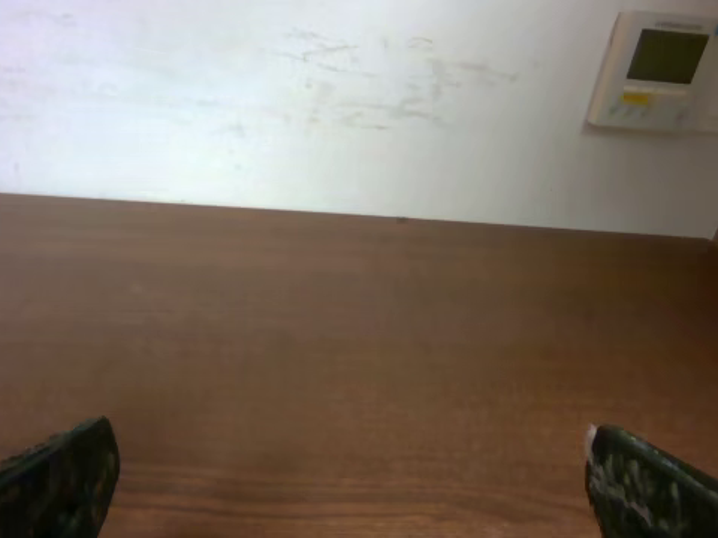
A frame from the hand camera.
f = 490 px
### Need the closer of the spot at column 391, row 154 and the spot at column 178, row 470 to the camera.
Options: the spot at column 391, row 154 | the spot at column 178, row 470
the spot at column 178, row 470

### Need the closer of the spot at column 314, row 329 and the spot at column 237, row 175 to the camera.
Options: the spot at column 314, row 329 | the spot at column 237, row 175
the spot at column 314, row 329

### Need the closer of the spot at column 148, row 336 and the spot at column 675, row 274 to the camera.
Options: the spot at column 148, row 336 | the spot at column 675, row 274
the spot at column 148, row 336

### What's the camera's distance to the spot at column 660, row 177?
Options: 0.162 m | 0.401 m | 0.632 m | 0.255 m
0.632 m

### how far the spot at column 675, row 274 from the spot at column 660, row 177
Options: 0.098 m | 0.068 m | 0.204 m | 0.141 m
0.141 m

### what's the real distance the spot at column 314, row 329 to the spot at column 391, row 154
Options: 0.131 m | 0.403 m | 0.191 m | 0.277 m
0.277 m

